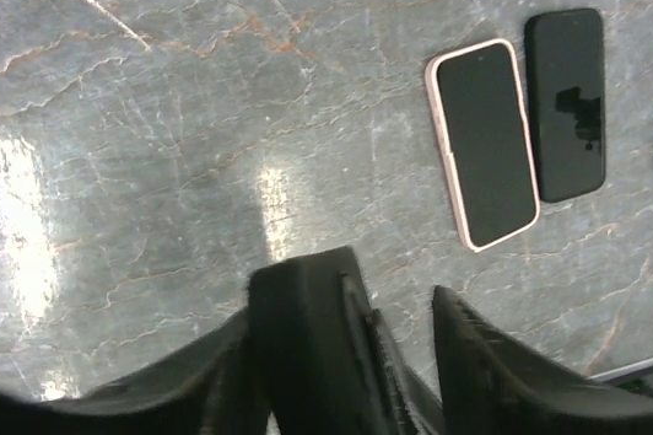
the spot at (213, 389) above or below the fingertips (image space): below
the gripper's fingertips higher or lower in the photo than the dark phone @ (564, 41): lower
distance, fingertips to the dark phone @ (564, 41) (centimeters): 32.8
